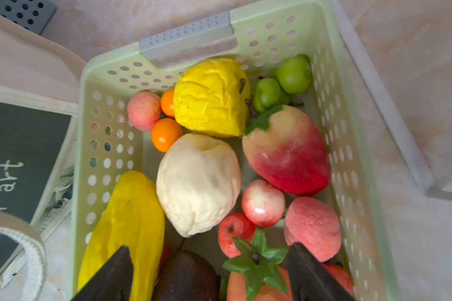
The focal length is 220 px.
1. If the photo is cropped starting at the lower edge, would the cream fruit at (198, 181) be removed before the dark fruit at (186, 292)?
no
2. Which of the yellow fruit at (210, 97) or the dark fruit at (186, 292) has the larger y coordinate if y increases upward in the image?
the yellow fruit
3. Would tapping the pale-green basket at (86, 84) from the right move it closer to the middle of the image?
no
